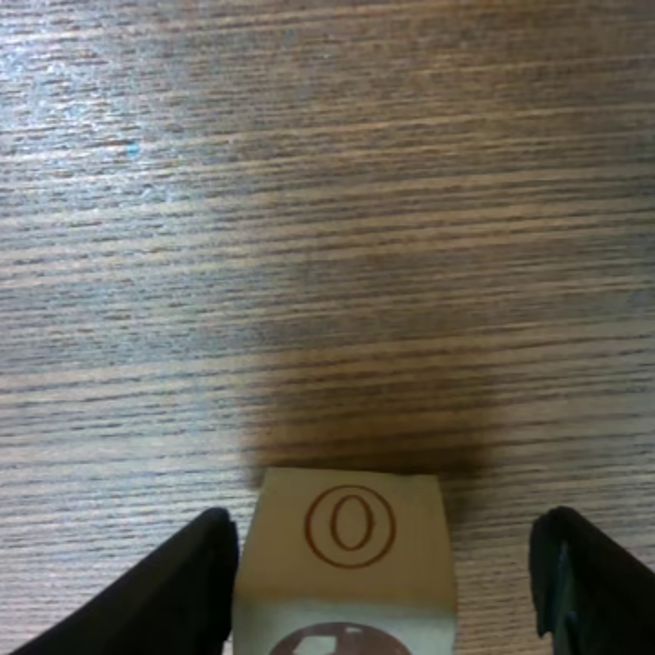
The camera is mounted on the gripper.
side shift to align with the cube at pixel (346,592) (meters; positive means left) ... 0.006
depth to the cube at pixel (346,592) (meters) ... 0.080
